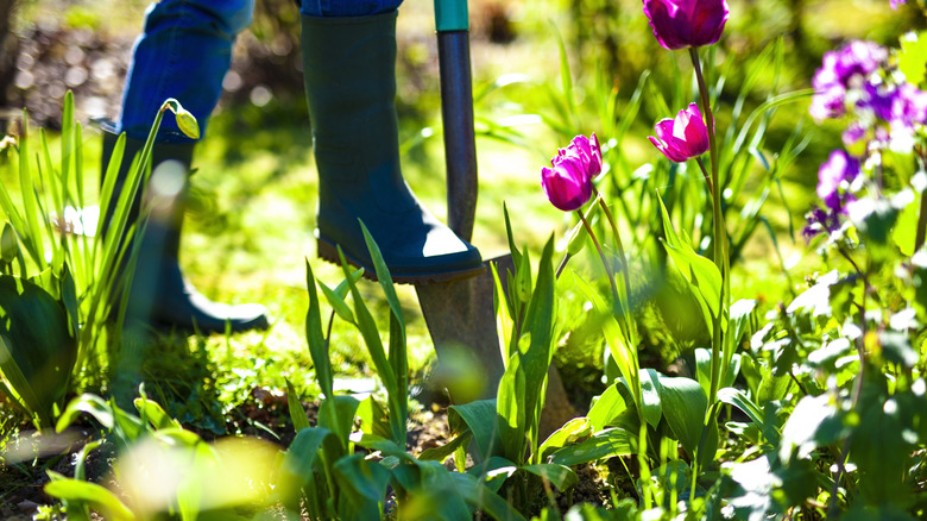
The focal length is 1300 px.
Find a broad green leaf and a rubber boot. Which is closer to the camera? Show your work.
Broad green leaf: pixel (540, 338), depth ≈ 143.3 cm
Rubber boot: pixel (369, 155), depth ≈ 180.5 cm
Depths: 143.3 < 180.5
Answer: broad green leaf
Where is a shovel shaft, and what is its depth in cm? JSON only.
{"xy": [459, 131], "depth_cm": 177.3}
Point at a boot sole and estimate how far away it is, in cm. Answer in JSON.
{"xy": [396, 277], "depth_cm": 169.8}
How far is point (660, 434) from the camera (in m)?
1.499
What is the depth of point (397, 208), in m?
1.793
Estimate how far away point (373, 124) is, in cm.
179.8
